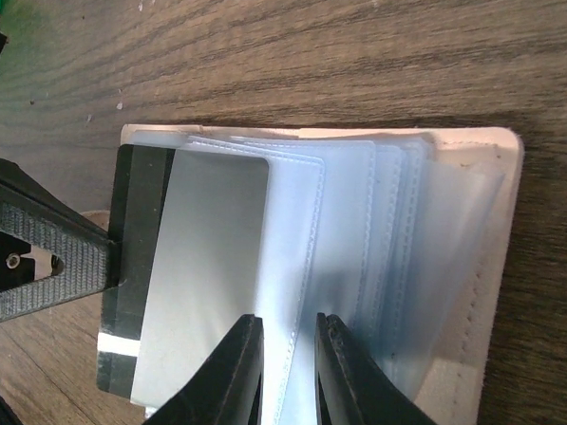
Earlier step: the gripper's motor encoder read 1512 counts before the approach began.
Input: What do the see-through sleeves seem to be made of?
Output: The see-through sleeves seem to be made of soft, cloudy plastic.
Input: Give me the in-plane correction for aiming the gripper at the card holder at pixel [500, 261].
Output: 43 millimeters right / 28 millimeters up.
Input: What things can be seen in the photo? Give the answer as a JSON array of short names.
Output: ["pale holder with clear sleeves", "black and grey card", "brown wood-grained surface", "black gripper parts"]
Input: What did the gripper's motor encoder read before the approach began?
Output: The gripper's motor encoder read 1512 counts.
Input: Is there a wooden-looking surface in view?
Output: Yes, a brown wood-grained surface is in view.
